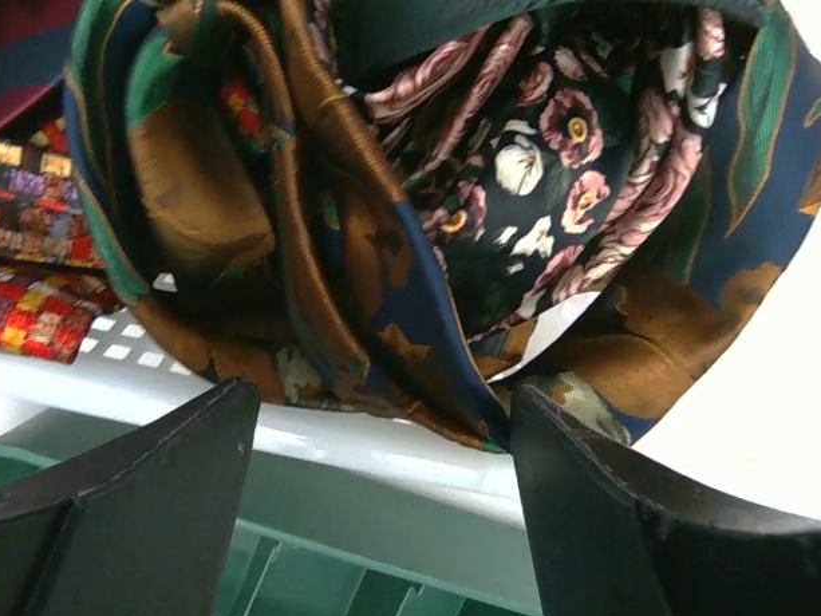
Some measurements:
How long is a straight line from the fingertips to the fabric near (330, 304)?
I estimate 0.027 meters.
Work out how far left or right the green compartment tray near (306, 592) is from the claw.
Should be 0.046 meters to the left.
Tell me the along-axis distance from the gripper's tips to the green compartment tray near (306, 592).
The green compartment tray near (306, 592) is 0.006 meters ahead.
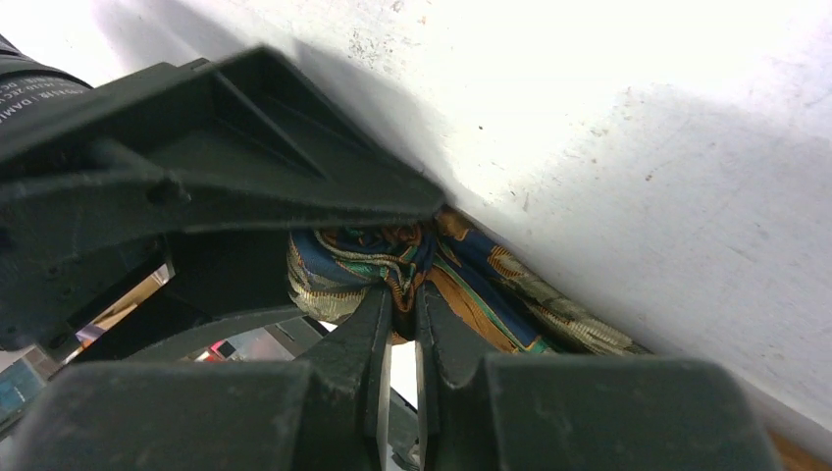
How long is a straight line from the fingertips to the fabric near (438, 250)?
I estimate 0.018 meters.
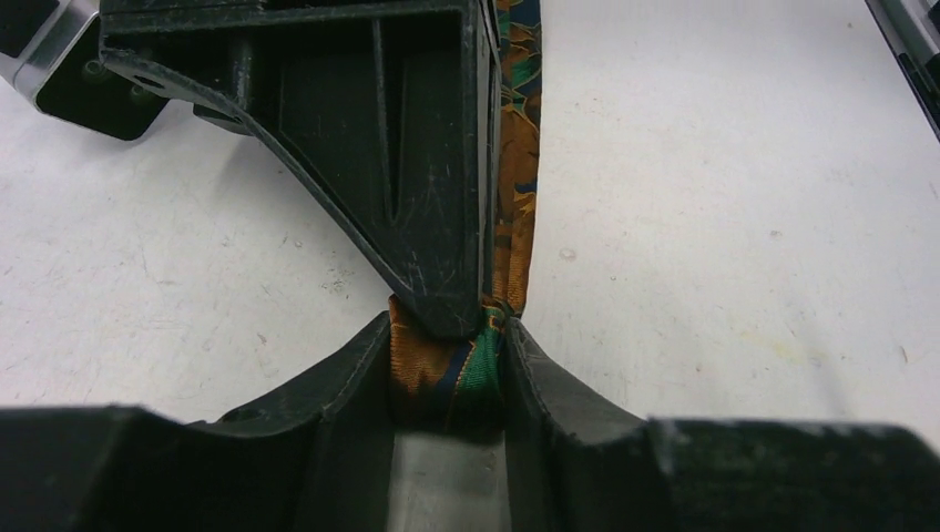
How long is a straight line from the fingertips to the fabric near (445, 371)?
I estimate 0.030 meters.
